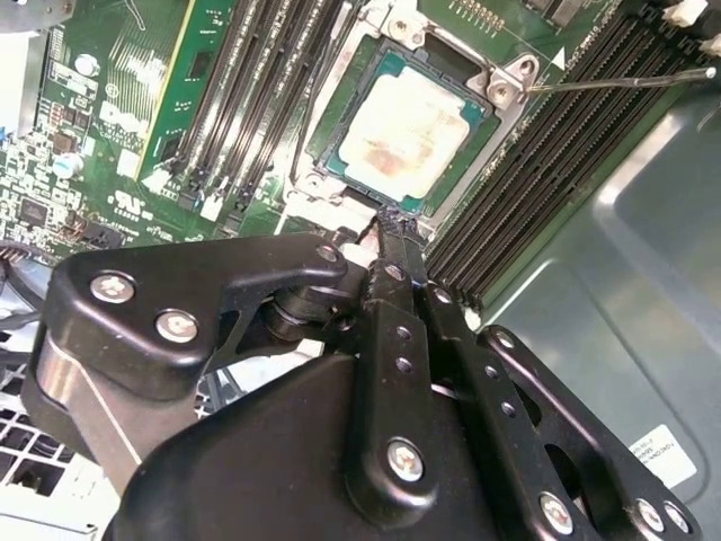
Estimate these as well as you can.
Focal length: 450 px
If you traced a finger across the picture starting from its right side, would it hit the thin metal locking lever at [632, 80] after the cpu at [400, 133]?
no

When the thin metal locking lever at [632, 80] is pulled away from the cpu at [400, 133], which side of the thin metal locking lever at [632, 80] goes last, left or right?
left

